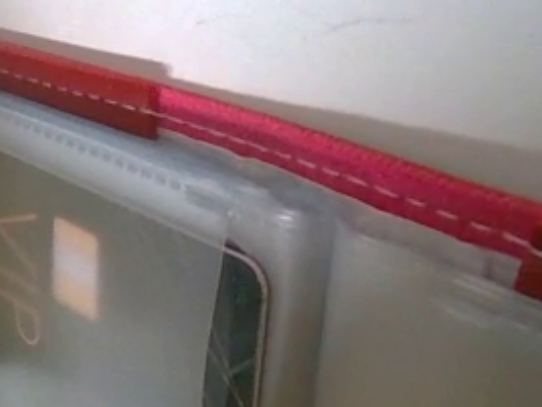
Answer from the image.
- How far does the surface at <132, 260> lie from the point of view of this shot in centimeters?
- 9.0 centimeters.
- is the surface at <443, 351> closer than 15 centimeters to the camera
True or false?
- True.
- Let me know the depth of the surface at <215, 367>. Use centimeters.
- 8.3 centimeters.
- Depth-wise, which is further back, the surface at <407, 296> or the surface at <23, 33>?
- The surface at <23, 33>.
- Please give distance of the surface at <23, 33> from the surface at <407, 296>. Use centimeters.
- 6.0 centimeters.
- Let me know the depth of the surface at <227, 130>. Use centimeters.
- 8.2 centimeters.
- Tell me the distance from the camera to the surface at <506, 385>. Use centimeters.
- 6.8 centimeters.
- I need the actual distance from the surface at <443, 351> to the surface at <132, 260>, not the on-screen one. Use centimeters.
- 3.6 centimeters.
